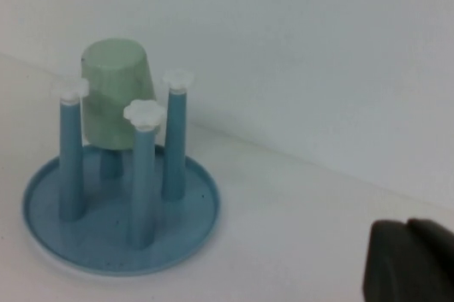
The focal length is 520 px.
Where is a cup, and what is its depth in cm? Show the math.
Pixel: (113, 94)
Edges: (116, 38), (120, 148)
Size in pixels = sqrt((120 - 116)^2 + (148 - 38)^2) = 110 px
Real size ≈ 9.2 cm
Distance = focal length * real size / size in pixels = 520 * 9.2 / 110 = 43.5 cm
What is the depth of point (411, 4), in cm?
44.7
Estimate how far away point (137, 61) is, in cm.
41.2
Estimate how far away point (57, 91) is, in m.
0.393
